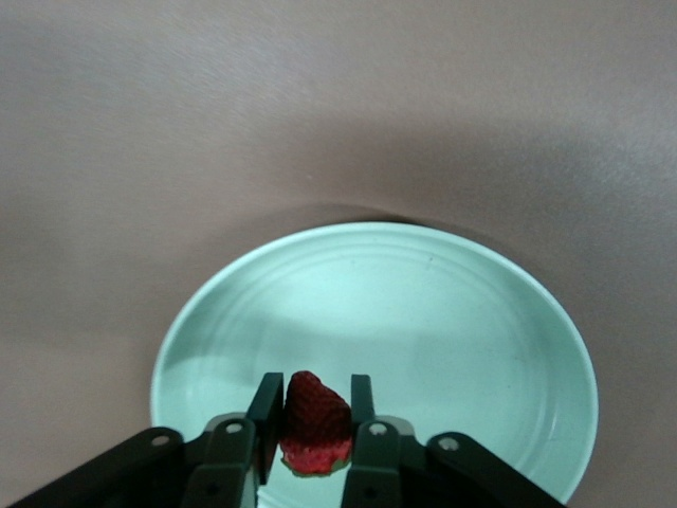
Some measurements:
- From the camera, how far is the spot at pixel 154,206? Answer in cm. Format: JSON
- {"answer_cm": 18}
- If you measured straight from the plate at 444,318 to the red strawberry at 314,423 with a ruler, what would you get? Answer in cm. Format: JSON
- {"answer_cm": 8}
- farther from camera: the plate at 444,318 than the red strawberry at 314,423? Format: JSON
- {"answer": true}
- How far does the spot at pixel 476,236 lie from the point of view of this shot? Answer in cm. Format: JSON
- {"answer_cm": 18}
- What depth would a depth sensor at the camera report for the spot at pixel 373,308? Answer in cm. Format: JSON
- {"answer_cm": 19}
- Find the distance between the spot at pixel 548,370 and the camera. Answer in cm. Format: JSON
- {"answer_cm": 18}
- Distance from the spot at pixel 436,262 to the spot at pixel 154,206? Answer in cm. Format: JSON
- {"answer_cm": 13}
